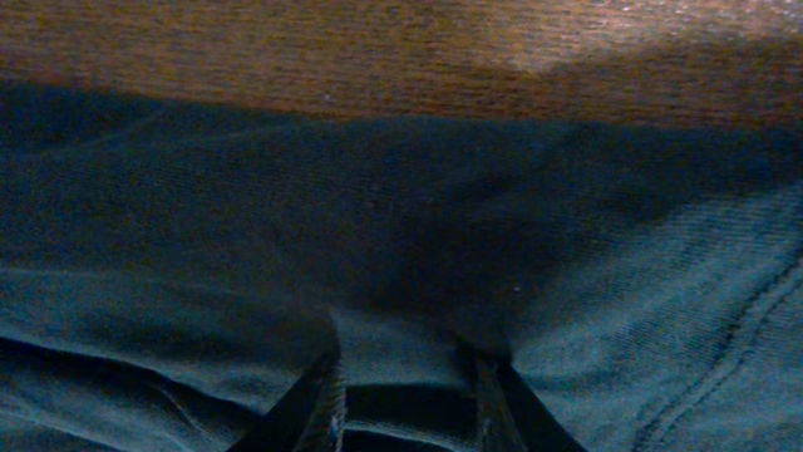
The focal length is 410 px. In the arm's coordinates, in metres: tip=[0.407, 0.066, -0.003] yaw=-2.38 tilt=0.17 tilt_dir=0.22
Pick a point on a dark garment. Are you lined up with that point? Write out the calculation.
Dark garment: at (584, 244)
Spot straight below the gripper: (398, 370)
Error right in the picture ≈ 0.036 m
Error up in the picture ≈ 0.036 m
Picture right, in the arm's axes = (cos(yaw), sin(yaw)) = (cos(-2.38), sin(-2.38)) = (-0.724, -0.690)
Picture up, in the arm's axes = (-sin(yaw), cos(yaw)) = (0.690, -0.724)
Move = error right × picture right + error up × picture up = 0.036 × (-0.724, -0.690) + 0.036 × (0.690, -0.724) = (-0.001, -0.051) m
Target = tip + move = (0.407, 0.066) + (-0.001, -0.051) = (0.406, 0.015) m
Distance to move = √((-0.001)² + (-0.051)²) = 0.051 m
Lined up (within 0.02 m)? 0.051 ≥ 0.02, so no
